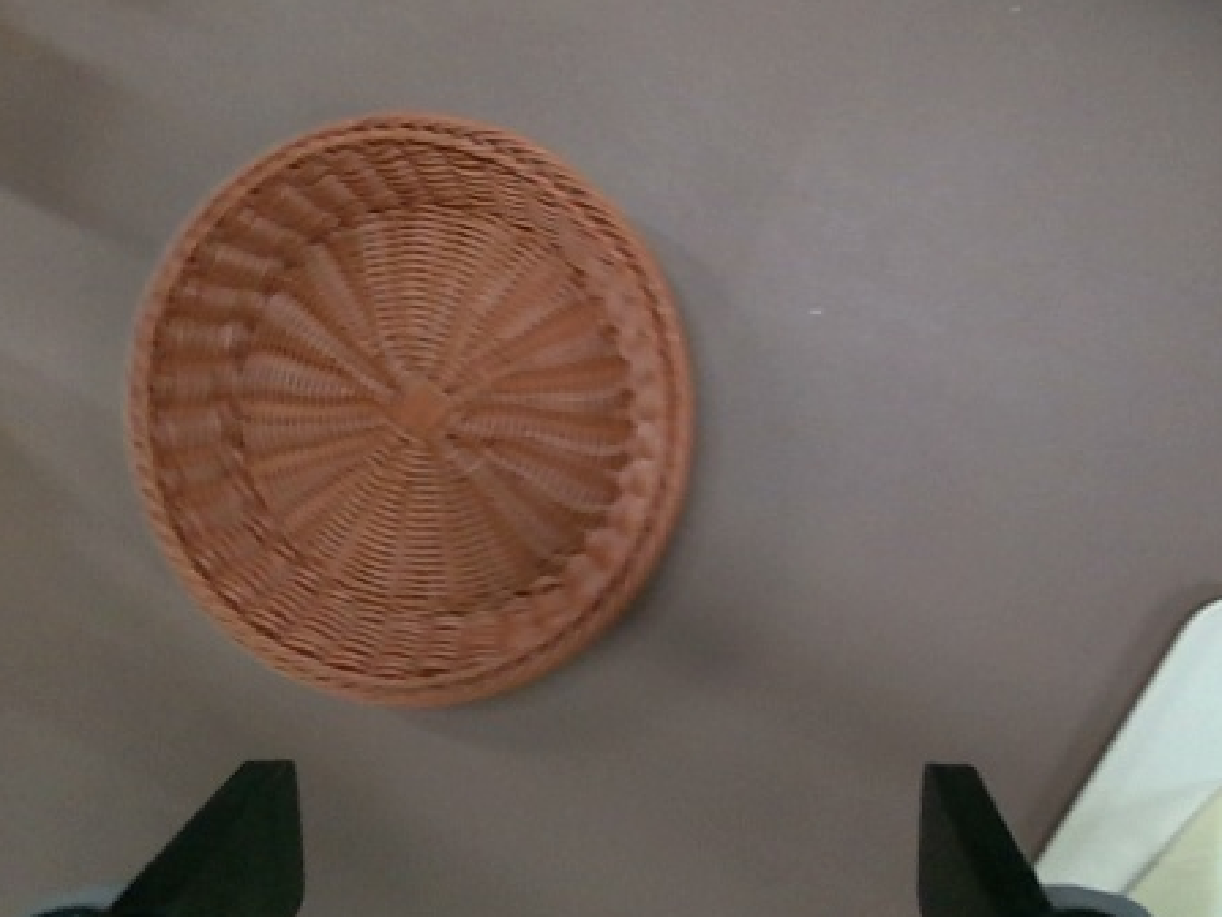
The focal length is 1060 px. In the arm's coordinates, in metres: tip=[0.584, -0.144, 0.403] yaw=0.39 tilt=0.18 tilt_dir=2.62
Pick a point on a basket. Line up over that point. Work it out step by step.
Basket: at (413, 408)
Where the gripper would land: (756, 520)
Offset right in the image ≈ -0.182 m
Offset up in the image ≈ 0.062 m
Image right, in the arm's axes = (cos(yaw), sin(yaw)) = (cos(0.39), sin(0.39)) = (0.925, 0.380)
Image up, in the arm's axes = (-sin(yaw), cos(yaw)) = (-0.380, 0.925)
Move = offset right · image right + offset up · image up = -0.182 · (0.925, 0.380) + 0.062 · (-0.380, 0.925) = (-0.192, -0.012) m
Goal = tip + move = (0.584, -0.144) + (-0.192, -0.012) = (0.392, -0.156) m
Length of the move = √((-0.192)² + (-0.012)²) = 0.192 m
Lined up to begin with (within 0.02 m)? 0.192 ≥ 0.02, so no
